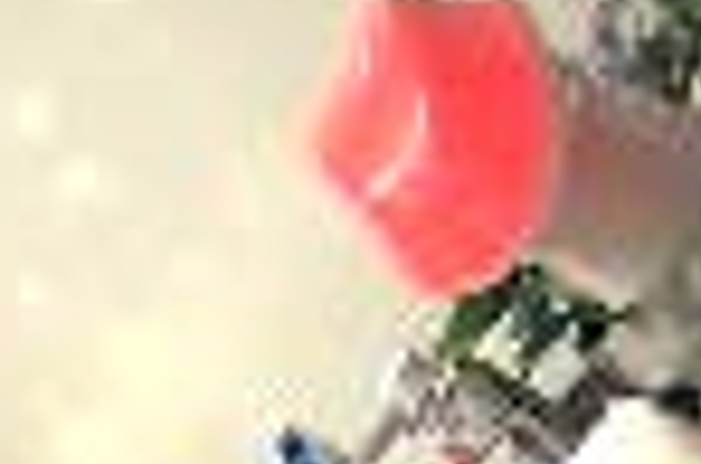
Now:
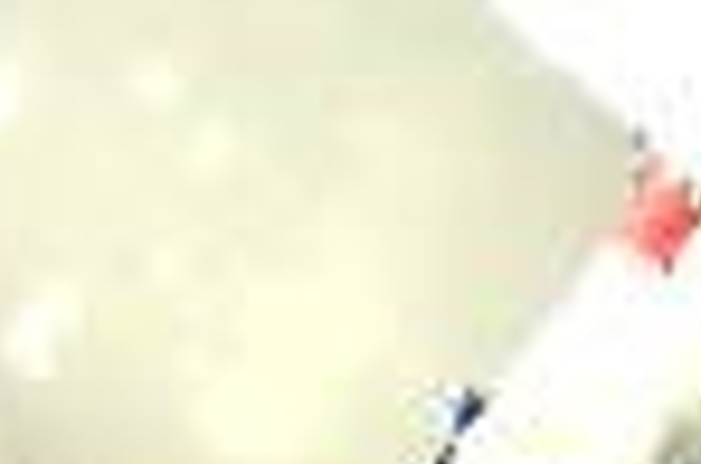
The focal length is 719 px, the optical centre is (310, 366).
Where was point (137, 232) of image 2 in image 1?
[1, 267]
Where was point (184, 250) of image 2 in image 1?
[44, 288]
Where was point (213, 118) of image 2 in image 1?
[80, 169]
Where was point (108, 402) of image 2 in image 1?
out of view
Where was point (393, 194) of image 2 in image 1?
[237, 251]
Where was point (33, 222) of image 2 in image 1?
out of view
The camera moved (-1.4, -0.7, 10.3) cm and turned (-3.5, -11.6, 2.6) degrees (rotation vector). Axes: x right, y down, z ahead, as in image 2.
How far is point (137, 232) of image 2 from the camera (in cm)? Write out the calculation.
Match in image 1: (1, 267)
Lens distortion: too large to triangulate
Estimated depth ≈ 116.3 cm
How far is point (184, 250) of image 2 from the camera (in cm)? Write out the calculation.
Match in image 1: (44, 288)
Lens distortion: too large to triangulate
Estimated depth ≈ 114.1 cm
